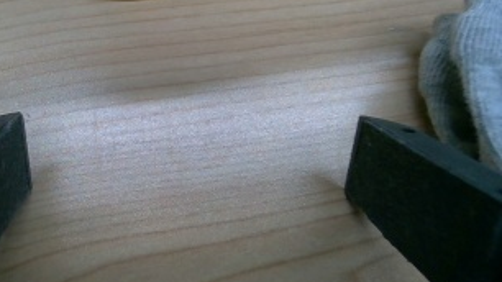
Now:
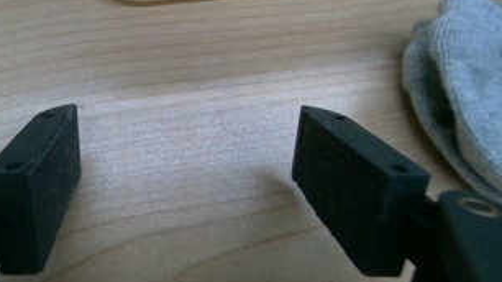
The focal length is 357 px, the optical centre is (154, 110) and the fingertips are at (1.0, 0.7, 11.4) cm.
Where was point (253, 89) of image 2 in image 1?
[246, 94]
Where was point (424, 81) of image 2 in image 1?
[443, 86]
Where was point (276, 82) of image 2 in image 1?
[273, 87]
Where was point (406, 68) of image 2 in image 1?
[423, 70]
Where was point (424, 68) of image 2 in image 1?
[443, 71]
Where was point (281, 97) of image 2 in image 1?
[278, 104]
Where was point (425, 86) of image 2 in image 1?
[444, 92]
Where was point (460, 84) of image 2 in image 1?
[485, 95]
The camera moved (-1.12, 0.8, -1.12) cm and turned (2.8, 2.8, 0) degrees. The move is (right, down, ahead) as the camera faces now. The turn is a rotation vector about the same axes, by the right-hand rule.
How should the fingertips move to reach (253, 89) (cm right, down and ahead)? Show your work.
In image 1: (246, 94)
Lens distortion: small
Without the rotation = (246, 94) rotated by (-2.8, -2.8, 0) degrees = (228, 112)
Shift in x = 228 − 253 = -25 px
Pixels from centre = 228 − 154 = 74 px
Depth = (focal length × move right − pixels from centre × move ahead) ÷ shift = (357 × (-1.12) − 74 × (-1.12)) ÷ (-25) = (-399.84 − (-82.88)) ÷ (-25) = -316.96 ÷ (-25) = 12.7 cm
Right of the camera = (x − centre x) × depth ÷ focal length = (253 − 154) × 12.7 ÷ 357 = 3.5 cm
Down from the camera = (y − centre y) × depth ÷ focal length = (89 − 110) × 12.7 ÷ 357 = -0.7 cm
Offset = (right, down, depth) − fingertips = (3.5, -0.7, 12.7) − (1.0, 0.7, 11.4) = (2.5, -1.4, 1.3) cm
Between the fingers? no
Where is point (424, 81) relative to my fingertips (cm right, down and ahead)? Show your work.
In image 1: (443, 86)
Lens distortion: small
Without the rotation = (443, 86) rotated by (-2.8, -2.8, 0) degrees = (415, 104)
Shift in y = 104 − 81 = 23 px
Pixels from centre = 104 − 110 = -6 px
Depth = (focal length × move down − pixels from centre × move ahead) ÷ shift = (357 × 0.8 − (-6) × (-1.12)) ÷ 23 = (285.6 − 6.72) ÷ 23 = 278.88 ÷ 23 = 12.1 cm
Right of the camera = (x − centre x) × depth ÷ focal length = (424 − 154) × 12.1 ÷ 357 = 9.2 cm
Down from the camera = (y − centre y) × depth ÷ focal length = (81 − 110) × 12.1 ÷ 357 = -1.0 cm
Offset = (right, down, depth) − fingertips = (9.2, -1.0, 12.1) − (1.0, 0.7, 11.4) = (8.2, -1.7, 0.7) cm
Between the fingers? no
